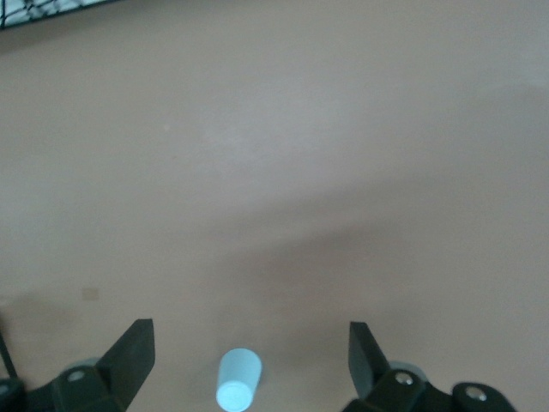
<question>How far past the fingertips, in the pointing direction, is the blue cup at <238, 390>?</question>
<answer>12.7 inches.</answer>
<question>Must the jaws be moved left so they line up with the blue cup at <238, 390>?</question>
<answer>Yes.</answer>
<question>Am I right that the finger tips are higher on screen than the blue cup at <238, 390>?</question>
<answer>Yes.</answer>
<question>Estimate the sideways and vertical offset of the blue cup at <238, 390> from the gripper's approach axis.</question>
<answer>1.8 inches left, then 10.4 inches down.</answer>
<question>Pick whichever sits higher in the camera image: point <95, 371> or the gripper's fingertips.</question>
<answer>The gripper's fingertips.</answer>
